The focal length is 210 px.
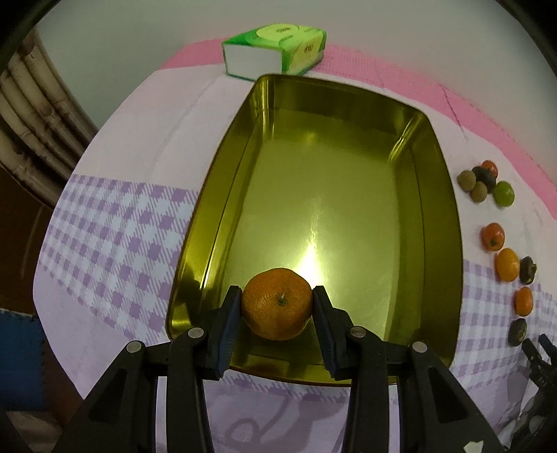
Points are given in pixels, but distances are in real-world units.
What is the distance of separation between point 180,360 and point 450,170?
30.3 centimetres

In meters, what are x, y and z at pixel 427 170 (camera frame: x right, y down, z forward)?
(0.142, -0.062, 0.159)

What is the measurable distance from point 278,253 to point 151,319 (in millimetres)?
114

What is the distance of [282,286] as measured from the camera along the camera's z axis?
0.352 feet

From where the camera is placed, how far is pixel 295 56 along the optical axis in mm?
194

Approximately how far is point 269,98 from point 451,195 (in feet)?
0.611

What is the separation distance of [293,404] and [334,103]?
0.264 m

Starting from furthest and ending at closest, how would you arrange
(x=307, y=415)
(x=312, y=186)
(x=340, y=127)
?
(x=340, y=127) > (x=312, y=186) > (x=307, y=415)

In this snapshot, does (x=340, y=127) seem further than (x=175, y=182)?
Yes

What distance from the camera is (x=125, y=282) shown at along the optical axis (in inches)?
5.83

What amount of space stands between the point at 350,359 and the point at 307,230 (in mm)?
108

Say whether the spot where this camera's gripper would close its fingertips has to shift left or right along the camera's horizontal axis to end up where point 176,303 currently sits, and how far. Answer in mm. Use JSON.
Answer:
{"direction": "left", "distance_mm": 55}

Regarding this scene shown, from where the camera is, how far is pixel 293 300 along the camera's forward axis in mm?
105

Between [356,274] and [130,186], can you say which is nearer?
[356,274]

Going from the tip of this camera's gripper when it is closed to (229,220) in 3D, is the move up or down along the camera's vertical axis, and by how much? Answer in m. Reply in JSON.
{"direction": "up", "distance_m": 0.047}

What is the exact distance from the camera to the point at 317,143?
0.190m

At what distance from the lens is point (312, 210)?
0.548 ft

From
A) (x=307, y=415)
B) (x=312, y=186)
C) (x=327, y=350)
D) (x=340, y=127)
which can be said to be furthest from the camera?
(x=340, y=127)

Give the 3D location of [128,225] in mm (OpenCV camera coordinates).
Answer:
(-138, -10, 164)

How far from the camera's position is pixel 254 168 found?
180mm

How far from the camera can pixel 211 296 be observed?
0.461 feet

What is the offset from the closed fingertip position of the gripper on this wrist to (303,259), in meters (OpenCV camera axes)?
(0.019, -0.018, 0.024)

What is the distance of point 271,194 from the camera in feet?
0.562

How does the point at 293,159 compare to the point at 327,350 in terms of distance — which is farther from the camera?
the point at 293,159

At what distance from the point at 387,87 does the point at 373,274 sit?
0.294 meters

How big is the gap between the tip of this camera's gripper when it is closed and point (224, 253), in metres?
0.050

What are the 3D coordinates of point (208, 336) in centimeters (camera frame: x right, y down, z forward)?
(-2.7, 3.9, 7.5)
